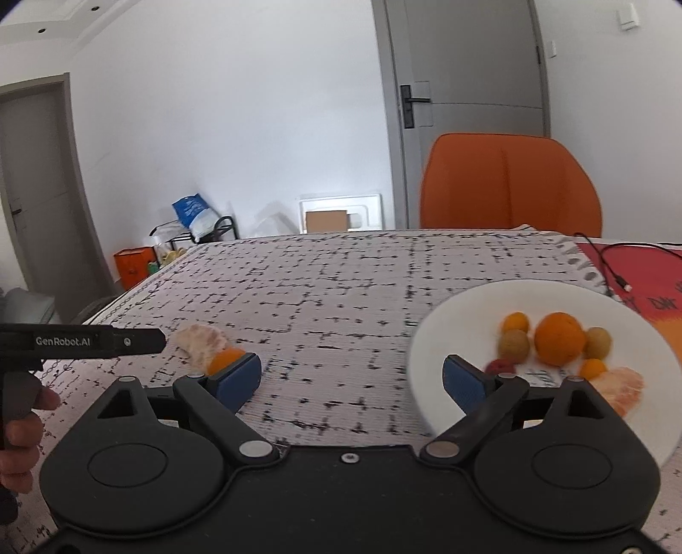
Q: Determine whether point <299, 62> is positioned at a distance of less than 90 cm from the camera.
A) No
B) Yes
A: A) No
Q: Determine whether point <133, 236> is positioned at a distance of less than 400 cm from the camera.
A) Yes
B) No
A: A) Yes
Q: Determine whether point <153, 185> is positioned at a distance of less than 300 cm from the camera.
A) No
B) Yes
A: B) Yes
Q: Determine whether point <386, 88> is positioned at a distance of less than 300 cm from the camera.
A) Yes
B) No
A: A) Yes
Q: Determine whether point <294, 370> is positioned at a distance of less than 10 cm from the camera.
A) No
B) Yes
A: A) No
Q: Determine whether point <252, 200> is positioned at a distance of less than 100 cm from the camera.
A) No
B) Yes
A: A) No
